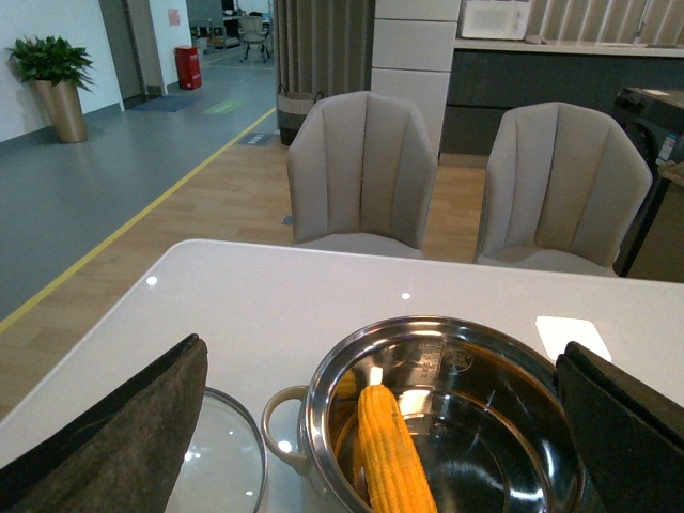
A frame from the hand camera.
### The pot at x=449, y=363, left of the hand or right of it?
right

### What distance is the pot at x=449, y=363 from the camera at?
43.0 cm

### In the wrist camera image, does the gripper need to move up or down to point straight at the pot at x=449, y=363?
down

